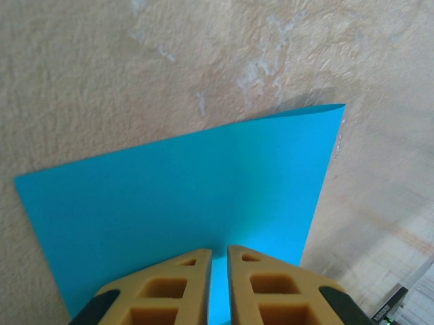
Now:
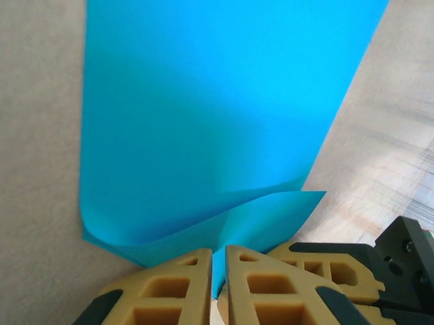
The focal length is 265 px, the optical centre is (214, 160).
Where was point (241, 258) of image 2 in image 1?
on the gripper
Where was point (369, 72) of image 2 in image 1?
[343, 189]
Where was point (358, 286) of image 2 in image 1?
out of view
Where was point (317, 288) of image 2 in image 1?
on the gripper
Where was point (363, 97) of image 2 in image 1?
[344, 204]
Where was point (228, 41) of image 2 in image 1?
hidden
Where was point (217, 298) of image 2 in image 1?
out of view
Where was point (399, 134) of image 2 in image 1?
[407, 193]
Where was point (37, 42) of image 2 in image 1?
out of view
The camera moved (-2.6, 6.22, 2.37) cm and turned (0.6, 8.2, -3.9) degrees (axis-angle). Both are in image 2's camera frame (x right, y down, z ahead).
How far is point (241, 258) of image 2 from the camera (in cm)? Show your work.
Match in image 1: it moves with the camera, so can't triangulate
Depth by eye ≈ 8.2 cm
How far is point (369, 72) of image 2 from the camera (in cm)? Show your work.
Match in image 1: (343, 189)
Lens distortion: small
Without the rotation = (343, 189) rotated by (-0.6, -8.2, 3.9) degrees = (297, 197)
Parallax in y = 197 − 72 = 125 px
Pixels from centre = 197 − 160 = 37 px
Depth = (focal length × move down − pixels from centre × move ahead) / parallax = (265 × 6.22 − 37 × 2.37) / 125 = (1648.3 − 87.69) / 125 = 1560.61 / 125 = 12.5 cm
